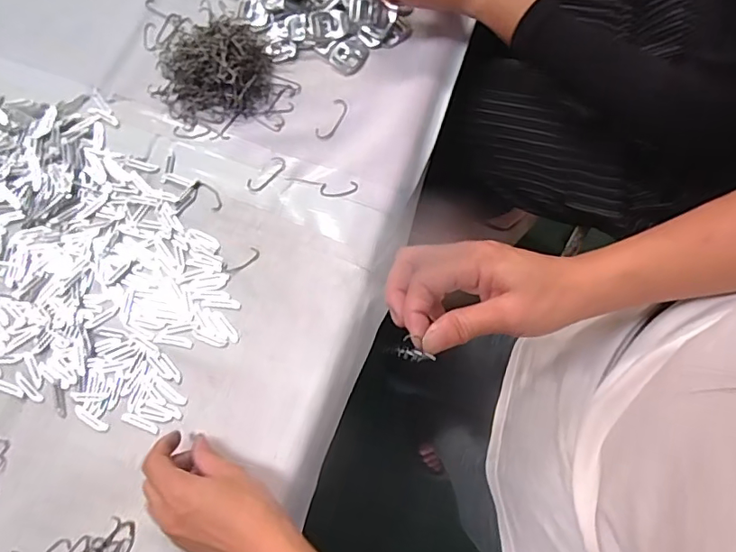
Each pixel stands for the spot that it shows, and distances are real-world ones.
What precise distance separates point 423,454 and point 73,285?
869 mm

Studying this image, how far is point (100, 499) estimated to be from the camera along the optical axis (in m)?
0.435

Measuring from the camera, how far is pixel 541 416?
0.383 meters

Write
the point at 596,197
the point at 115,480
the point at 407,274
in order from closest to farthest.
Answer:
the point at 407,274 < the point at 115,480 < the point at 596,197

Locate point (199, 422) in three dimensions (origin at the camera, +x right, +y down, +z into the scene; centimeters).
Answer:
(-14.5, 12.7, 44.7)

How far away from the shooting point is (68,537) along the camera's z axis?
429 millimetres

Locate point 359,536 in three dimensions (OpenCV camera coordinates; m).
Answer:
(-0.017, 0.505, 1.004)

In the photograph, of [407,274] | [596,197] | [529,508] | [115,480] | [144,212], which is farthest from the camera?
[596,197]

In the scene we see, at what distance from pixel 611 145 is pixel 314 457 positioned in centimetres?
42.7

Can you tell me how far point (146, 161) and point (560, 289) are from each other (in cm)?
40.5

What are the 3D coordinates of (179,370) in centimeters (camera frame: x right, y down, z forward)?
(-16.8, 8.4, 46.0)

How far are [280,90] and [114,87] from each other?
16.9 cm

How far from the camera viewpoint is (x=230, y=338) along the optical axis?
0.466m

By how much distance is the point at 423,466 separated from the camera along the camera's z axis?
1.121 m

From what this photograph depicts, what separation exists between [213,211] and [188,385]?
0.164 meters

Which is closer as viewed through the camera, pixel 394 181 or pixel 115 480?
pixel 115 480

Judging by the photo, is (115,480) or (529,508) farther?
(115,480)

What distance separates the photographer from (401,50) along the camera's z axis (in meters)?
0.541

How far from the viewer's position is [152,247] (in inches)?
19.21

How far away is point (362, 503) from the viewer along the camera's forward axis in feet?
3.417

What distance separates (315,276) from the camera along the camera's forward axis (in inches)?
19.05

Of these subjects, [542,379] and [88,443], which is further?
[88,443]

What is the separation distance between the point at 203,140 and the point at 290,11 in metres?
0.163
